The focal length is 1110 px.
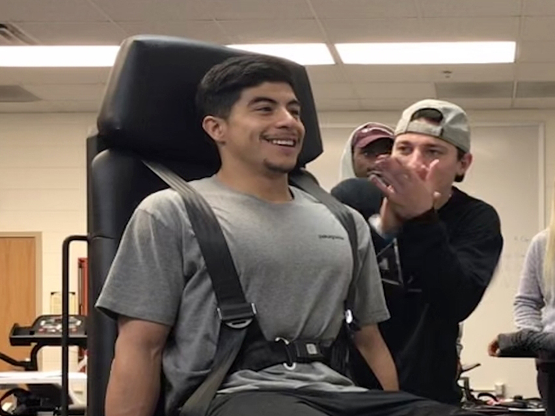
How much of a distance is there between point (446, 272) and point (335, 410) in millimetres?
457

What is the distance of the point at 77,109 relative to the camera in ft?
29.8

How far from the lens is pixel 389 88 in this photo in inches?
314

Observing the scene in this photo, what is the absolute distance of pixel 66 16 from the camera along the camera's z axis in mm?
6385

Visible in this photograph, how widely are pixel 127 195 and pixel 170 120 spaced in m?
0.17

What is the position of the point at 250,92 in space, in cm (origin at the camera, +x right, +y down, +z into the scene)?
(-5, -22, 217)

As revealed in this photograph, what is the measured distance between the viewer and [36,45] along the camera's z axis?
706 cm

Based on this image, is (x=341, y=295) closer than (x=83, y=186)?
Yes

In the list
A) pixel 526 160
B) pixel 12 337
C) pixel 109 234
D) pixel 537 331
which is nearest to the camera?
pixel 109 234

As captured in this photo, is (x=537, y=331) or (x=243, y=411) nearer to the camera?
(x=243, y=411)

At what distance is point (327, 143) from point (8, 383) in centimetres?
403

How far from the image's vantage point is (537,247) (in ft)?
12.8

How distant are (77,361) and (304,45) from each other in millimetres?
2585

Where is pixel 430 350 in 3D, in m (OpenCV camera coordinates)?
(0.34, 0.32, 2.45)

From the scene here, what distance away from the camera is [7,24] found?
658 centimetres

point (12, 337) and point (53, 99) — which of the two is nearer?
point (12, 337)

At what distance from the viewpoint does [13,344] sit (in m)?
5.68

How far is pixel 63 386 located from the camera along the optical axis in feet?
7.83

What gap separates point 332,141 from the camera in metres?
8.87

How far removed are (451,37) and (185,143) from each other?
4.50 meters

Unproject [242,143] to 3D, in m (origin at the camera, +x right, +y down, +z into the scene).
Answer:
(-0.06, -0.12, 2.16)

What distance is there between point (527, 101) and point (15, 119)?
4.04m

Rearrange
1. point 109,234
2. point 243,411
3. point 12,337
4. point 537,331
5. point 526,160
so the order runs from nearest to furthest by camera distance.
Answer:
point 243,411
point 109,234
point 537,331
point 12,337
point 526,160
